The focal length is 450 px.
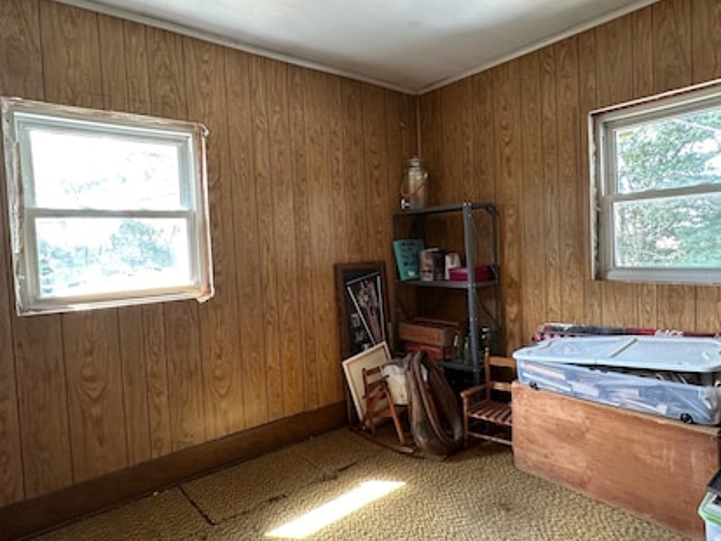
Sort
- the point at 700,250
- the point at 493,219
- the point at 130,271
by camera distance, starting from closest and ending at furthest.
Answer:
the point at 700,250 → the point at 130,271 → the point at 493,219

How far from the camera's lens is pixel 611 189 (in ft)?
7.43

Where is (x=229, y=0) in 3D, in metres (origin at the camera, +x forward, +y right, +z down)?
(2.10, -0.59, -1.24)

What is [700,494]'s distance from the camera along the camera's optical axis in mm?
1592

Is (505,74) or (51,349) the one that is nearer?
(51,349)

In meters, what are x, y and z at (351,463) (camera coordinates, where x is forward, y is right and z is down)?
(2.46, -0.03, 1.04)

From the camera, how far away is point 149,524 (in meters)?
2.08

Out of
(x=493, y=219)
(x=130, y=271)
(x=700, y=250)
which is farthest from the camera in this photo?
(x=493, y=219)

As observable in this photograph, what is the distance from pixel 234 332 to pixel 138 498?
0.87 m

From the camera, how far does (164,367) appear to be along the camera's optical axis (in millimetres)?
2350

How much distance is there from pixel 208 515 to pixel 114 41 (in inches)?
86.7

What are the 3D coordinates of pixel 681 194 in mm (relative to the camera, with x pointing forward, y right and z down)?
(1999, 1553, -367)

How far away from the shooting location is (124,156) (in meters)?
2.29

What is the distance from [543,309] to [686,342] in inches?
31.3

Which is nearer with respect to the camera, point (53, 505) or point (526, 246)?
point (53, 505)

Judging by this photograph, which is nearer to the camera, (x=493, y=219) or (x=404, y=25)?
(x=404, y=25)

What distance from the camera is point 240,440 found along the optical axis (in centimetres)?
257

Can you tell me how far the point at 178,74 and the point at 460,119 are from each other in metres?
1.69

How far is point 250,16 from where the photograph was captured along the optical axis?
224 cm

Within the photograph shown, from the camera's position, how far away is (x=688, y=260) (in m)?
2.01

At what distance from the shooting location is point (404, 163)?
3.18m

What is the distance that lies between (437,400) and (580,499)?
3.01 feet

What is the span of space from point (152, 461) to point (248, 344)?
27.6 inches
